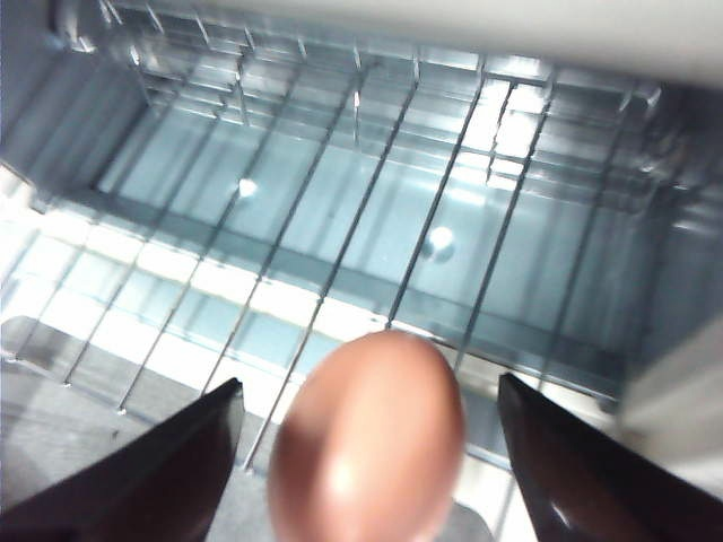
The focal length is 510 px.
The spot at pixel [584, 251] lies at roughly 21.2cm from the camera.
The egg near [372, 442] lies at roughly 10.8cm from the camera.
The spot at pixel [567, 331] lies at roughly 20.1cm from the camera.
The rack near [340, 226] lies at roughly 23.6cm from the camera.
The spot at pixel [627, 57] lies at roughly 14.6cm from the camera.
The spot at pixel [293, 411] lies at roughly 12.2cm from the camera.
